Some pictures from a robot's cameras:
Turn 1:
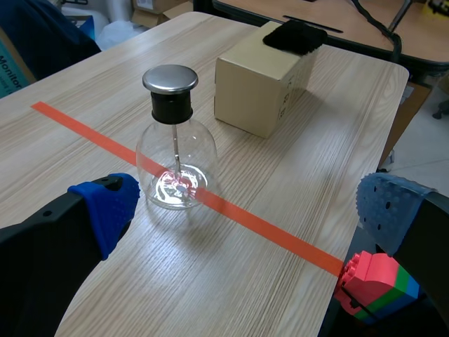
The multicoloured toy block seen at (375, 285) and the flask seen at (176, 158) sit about 22.8 cm from each other.
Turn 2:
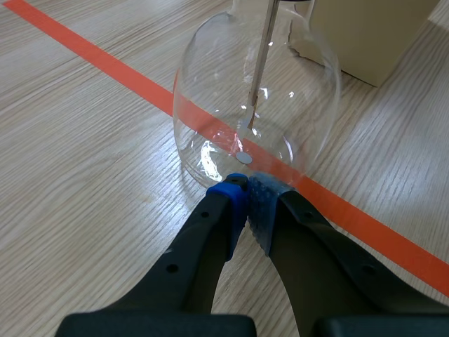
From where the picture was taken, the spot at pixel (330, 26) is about 24.2 cm away.
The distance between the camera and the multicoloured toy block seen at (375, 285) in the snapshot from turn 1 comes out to 25.6 cm.
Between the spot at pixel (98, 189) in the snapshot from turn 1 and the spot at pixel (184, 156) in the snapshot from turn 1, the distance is 20.3 cm.
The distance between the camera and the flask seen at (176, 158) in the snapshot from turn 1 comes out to 28.7 cm.
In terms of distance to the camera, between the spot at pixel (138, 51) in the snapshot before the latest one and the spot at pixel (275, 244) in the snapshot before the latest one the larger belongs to the spot at pixel (138, 51) in the snapshot before the latest one.
